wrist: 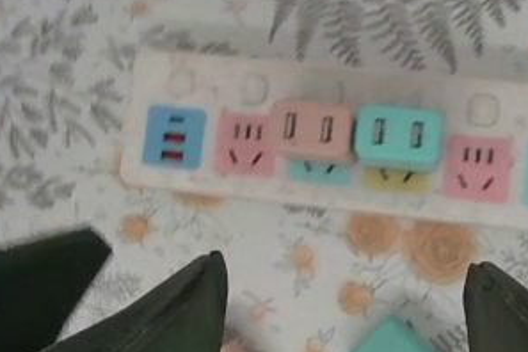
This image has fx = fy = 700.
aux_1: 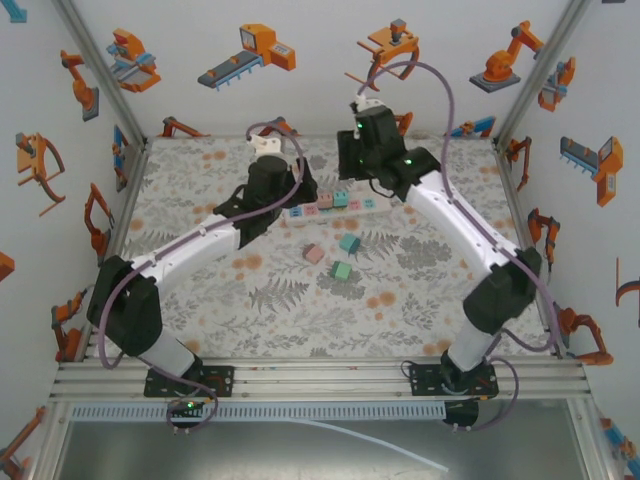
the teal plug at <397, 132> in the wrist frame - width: 4.0 centimeters
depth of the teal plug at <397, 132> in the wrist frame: 33.0 centimeters
